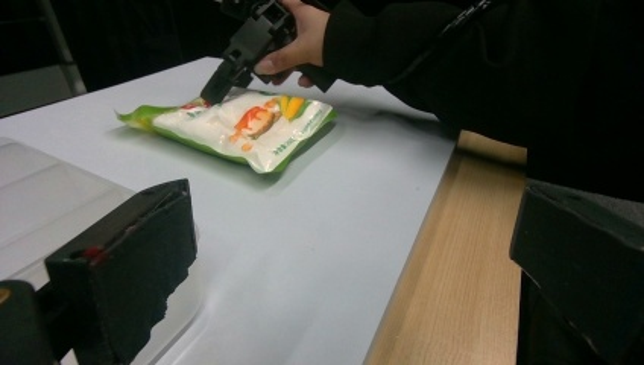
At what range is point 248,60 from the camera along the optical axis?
1.135 feet

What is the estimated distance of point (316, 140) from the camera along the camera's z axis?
358 millimetres

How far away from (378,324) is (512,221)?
0.167 meters

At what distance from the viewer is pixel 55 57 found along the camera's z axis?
1.456 metres

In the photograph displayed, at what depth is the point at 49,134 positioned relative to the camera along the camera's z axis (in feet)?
1.193

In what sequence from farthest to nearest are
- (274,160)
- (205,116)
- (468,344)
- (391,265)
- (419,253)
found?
(205,116) → (274,160) → (419,253) → (391,265) → (468,344)

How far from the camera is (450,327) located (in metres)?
0.193

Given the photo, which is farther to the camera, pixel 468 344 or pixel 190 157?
pixel 190 157

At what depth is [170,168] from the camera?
0.306 meters

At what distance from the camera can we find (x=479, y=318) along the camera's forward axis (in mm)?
198

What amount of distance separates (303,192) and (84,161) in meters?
0.216

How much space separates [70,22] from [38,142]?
152.6 cm

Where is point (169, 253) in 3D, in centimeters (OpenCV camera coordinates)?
(-3.5, 1.7, 7.6)

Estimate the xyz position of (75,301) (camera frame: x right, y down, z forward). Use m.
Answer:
(-0.042, 0.020, 0.056)

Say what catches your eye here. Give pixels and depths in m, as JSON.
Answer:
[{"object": "bag", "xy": [234, 130], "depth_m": 0.329}]

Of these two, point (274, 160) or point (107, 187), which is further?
point (274, 160)

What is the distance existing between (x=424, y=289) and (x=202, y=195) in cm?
18.5

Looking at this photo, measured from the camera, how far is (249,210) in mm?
256
